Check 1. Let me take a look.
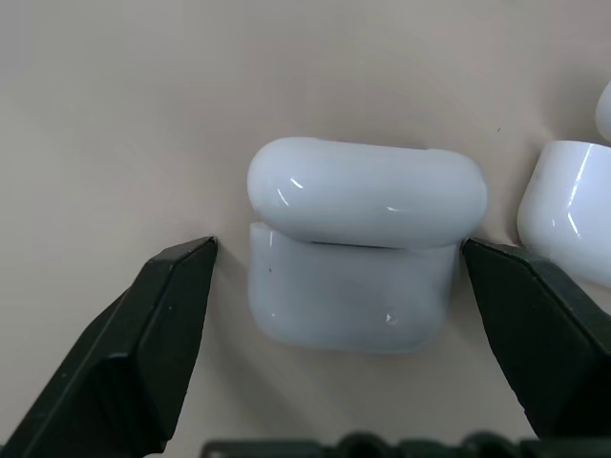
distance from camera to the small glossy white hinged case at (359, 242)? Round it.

About 3 inches.

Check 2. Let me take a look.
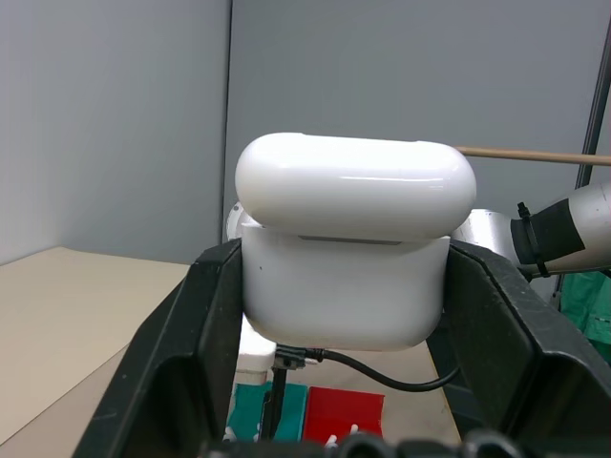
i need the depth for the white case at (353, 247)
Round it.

About 3 inches.

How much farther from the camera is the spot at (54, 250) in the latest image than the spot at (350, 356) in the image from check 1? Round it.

26 inches.

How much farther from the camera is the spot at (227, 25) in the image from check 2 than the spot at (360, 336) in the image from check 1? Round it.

44 inches.

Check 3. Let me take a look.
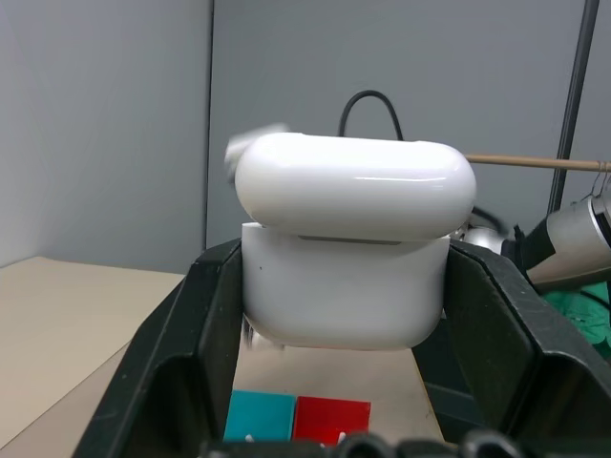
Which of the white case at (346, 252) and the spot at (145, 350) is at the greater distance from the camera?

The white case at (346, 252).

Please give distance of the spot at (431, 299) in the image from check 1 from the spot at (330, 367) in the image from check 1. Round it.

About 1 inch.

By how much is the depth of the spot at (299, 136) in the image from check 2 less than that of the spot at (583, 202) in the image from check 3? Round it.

9 inches.

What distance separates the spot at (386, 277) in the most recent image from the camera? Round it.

About 3 inches.

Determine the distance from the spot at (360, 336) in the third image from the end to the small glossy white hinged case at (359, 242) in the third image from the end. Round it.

About 1 inch.

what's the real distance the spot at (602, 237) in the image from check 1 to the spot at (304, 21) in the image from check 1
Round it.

About 3 inches.

